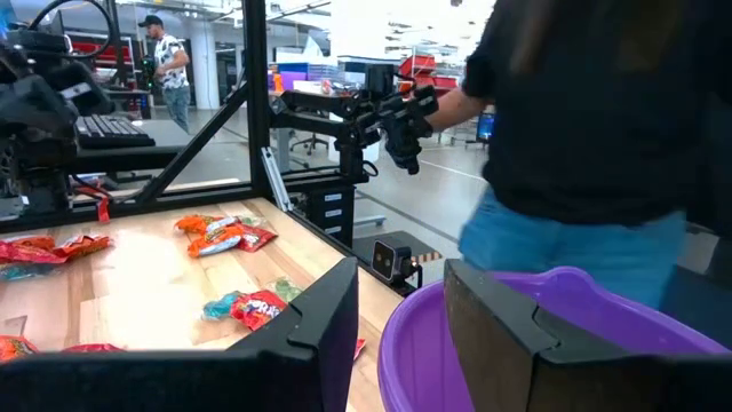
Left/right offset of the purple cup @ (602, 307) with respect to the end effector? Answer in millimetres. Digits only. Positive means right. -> 123
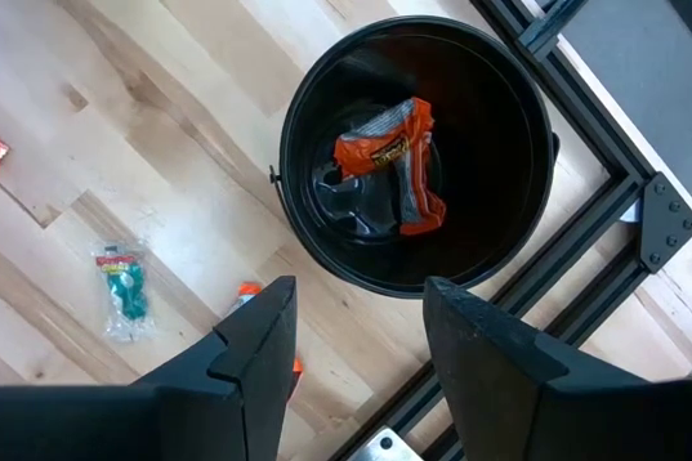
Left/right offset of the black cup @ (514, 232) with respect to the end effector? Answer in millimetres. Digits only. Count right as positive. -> 91
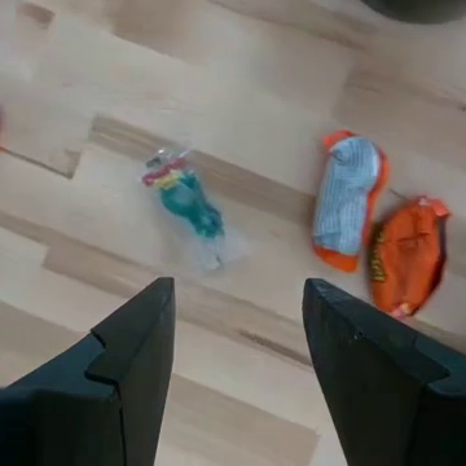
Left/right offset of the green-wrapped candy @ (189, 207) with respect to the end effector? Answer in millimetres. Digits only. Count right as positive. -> -22
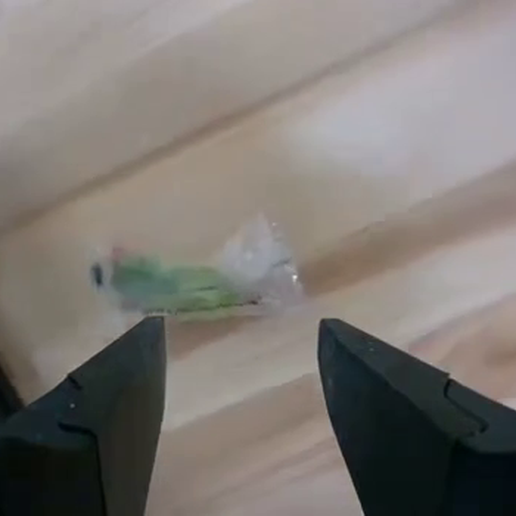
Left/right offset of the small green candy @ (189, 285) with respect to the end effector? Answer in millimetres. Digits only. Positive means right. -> -14
